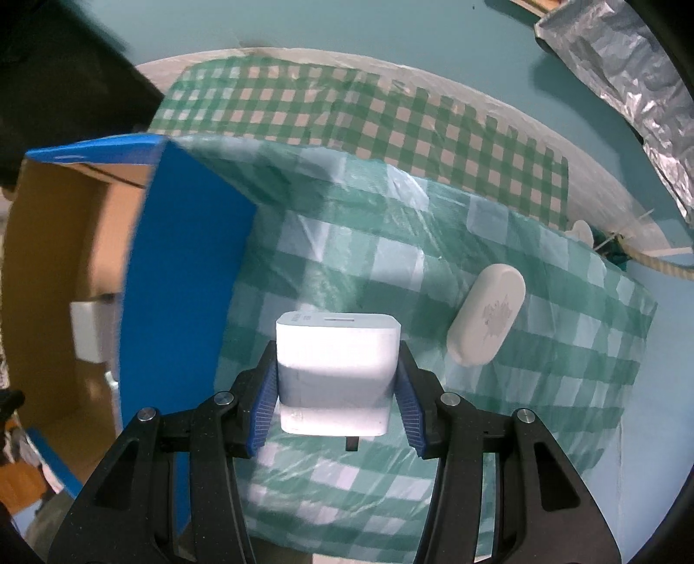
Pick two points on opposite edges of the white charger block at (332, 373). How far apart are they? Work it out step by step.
Physical size ≈ 4.5 cm
Edges: (277, 370), (394, 377)
Apparent size = √((394 − 277)² + (377 − 370)²) = 117 px
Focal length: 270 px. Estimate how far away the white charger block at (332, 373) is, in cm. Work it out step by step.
Distance = focal length × physical size ÷ apparent size = 270 × 4.5 ÷ 117 = 10.4 cm
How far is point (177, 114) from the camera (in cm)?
54.7
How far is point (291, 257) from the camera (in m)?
0.182
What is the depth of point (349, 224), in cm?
17.9
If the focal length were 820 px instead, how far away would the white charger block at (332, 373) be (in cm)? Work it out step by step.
Distance = focal length × physical size ÷ apparent size = 820 × 4.5 ÷ 117 = 31.5 cm
